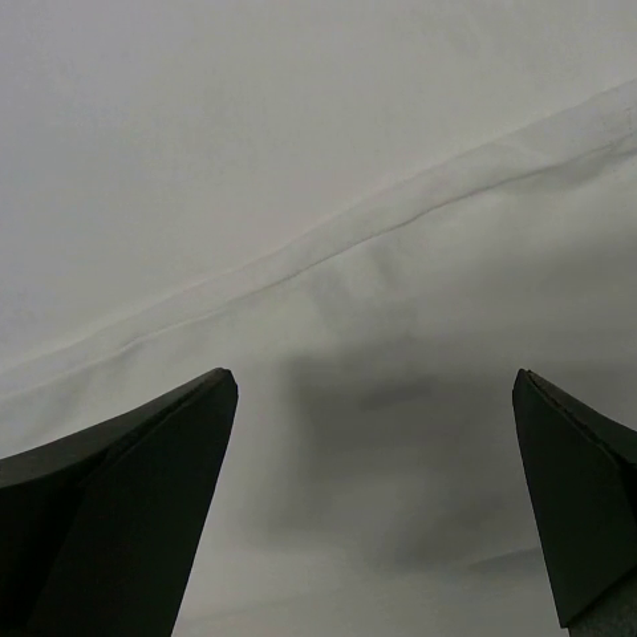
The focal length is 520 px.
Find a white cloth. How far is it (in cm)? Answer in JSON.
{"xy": [564, 251], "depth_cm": 16.4}
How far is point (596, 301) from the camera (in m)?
0.165
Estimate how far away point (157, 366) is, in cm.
18.8
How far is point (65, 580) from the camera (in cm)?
7.4
